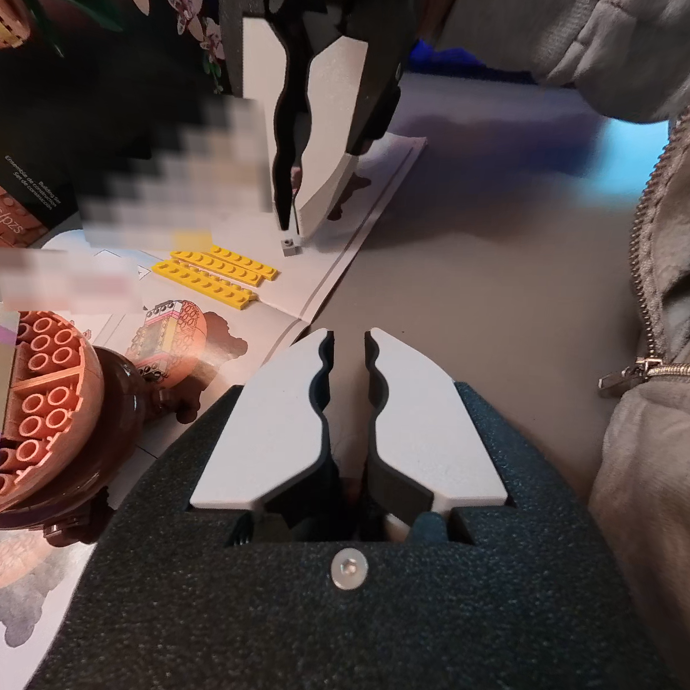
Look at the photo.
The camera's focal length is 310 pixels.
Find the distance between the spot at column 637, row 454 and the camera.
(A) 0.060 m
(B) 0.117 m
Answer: (B) 0.117 m
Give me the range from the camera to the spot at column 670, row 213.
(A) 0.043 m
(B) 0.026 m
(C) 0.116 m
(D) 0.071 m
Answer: (C) 0.116 m
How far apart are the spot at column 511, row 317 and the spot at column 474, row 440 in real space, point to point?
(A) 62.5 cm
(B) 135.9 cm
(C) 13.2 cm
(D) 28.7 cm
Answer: (C) 13.2 cm
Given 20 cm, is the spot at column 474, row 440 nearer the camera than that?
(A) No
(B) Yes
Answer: (B) Yes
